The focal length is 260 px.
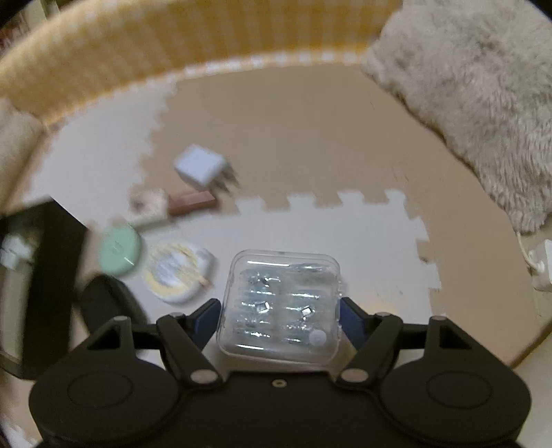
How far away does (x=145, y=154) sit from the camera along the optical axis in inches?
10.82

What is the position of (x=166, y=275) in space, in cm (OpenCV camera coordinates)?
(-9.1, 2.8, 18.6)

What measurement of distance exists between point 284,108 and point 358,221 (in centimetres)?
18.1

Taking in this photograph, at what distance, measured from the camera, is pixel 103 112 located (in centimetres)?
34.4

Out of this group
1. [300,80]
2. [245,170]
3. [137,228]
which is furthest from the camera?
[300,80]

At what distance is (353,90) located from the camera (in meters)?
0.32

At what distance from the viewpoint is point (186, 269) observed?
0.19m

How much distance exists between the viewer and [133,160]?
27.2cm

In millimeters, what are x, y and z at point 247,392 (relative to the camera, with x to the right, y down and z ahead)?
(-8, 35, 51)

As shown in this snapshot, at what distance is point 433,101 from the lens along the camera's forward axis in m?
0.24

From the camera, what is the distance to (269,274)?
0.490ft

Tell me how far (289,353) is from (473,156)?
0.939 ft

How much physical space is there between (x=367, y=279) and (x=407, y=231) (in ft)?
0.20

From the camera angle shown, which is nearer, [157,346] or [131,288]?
[157,346]

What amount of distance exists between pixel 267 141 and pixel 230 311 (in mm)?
196

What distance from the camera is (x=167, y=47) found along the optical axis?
0.966 ft

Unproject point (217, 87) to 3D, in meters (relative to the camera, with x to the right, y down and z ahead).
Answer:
(-0.097, -0.232, 0.333)

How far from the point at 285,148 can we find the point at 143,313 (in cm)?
21.4

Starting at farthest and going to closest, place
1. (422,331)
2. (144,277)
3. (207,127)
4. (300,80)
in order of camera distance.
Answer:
1. (300,80)
2. (207,127)
3. (144,277)
4. (422,331)

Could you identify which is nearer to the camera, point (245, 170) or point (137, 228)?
point (137, 228)

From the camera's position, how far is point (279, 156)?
257mm

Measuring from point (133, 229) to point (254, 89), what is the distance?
254 mm

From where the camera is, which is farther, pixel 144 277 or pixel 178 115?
pixel 178 115
